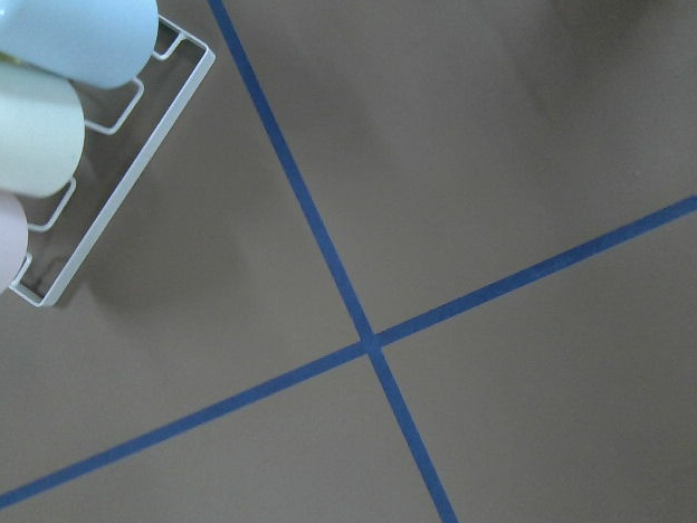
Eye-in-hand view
In three-dimensional space, how far apart are the surface at (412, 421) and the surface at (365, 302)?
Answer:
0.084 m
If you stretched a string from the surface at (601, 152) straight to the surface at (220, 203), how long would it be?
Answer:
0.259 m
How far away does the surface at (365, 302) sit from the point where this was shot?
Answer:
0.348 m
Not the pixel distance, the real one: how far is the surface at (610, 317) from the surface at (658, 326)?
Answer:
0.031 m
Find the depth of the surface at (220, 203).
Answer:
0.358 m
I want to know how far the surface at (601, 152) is from the camera.
Answer:
0.346 m
Find the depth of the surface at (610, 317).
Answer:
0.339 m
Is the surface at (412, 421) less than 0.2 m away from where the picture was taken? True or false?
Answer:
false
